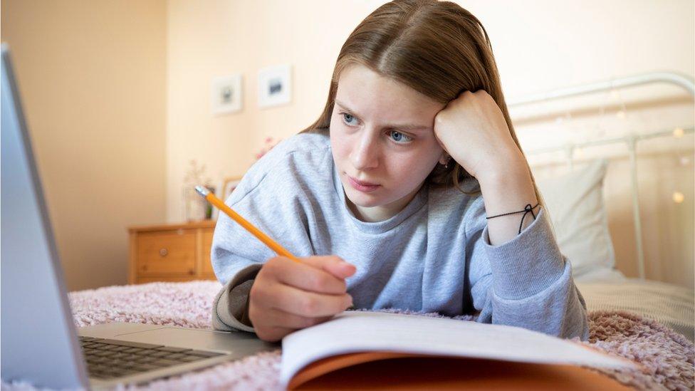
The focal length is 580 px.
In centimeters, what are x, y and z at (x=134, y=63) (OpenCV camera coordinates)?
(-120, -74, 323)

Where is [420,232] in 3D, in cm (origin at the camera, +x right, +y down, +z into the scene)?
(12, 6, 94)

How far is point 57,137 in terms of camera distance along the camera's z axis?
2.77 metres

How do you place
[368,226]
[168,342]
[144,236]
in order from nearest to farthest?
[168,342] → [368,226] → [144,236]

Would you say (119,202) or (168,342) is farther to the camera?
(119,202)

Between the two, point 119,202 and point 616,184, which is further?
point 119,202

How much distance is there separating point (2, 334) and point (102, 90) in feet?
9.59

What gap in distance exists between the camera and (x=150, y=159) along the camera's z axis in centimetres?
329

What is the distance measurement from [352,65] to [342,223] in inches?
10.6

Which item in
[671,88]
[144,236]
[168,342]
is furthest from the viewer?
[144,236]

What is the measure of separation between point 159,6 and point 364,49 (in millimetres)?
2980

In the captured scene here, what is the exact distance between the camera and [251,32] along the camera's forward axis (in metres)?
3.07

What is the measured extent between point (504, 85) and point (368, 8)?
78cm

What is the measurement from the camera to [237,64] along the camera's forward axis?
10.2 feet

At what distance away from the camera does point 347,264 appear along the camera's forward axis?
1.71 feet

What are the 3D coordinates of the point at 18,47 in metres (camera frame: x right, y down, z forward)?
(-1.49, -0.67, 2.60)

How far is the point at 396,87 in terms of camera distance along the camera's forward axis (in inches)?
29.7

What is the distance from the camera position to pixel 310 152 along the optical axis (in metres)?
1.01

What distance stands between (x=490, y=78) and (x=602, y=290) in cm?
69

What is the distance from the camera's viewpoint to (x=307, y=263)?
1.75 feet

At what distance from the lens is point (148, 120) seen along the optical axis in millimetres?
3289

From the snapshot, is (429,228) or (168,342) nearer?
(168,342)

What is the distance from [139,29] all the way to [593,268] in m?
2.72
